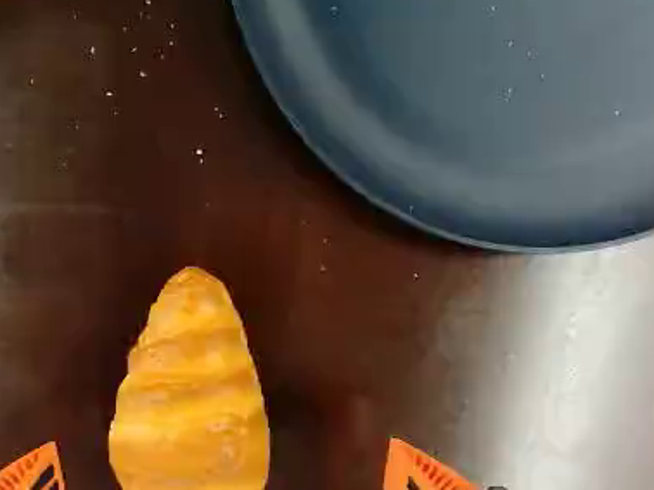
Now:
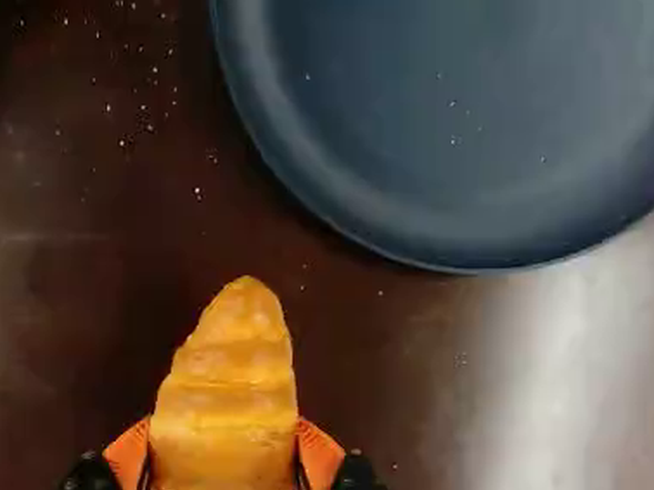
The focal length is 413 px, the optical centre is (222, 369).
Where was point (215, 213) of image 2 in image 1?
[221, 178]
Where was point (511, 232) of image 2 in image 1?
[573, 201]
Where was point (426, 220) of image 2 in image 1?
[472, 186]
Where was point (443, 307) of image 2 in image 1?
[487, 289]
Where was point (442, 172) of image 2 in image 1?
[492, 127]
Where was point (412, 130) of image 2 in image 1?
[458, 75]
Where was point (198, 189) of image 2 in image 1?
[200, 151]
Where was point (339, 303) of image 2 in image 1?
[366, 285]
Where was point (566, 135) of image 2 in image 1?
[640, 85]
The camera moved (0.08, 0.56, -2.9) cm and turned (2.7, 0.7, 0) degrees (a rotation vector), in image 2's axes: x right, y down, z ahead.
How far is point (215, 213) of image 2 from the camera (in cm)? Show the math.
Match in image 1: (221, 178)
Lens distortion: small
Corrected for the turn = (221, 178) rotated by (-2.7, -0.7, 0) degrees = (216, 201)
Parallax in y = 201 - 213 = -12 px
Pixels from centre = 201 - 369 = -168 px
Depth = (focal length × move down - pixels from centre × move ahead) / parallax = (413 × 0.56 - (-168) × (-2.9)) / (-12) = (231.28 - 487.2) / (-12) = -255.92 / (-12) = 21.3 cm
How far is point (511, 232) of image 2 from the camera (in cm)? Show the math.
Match in image 1: (573, 201)
Lens distortion: too large to triangulate
Depth by eye ≈ 20.2 cm
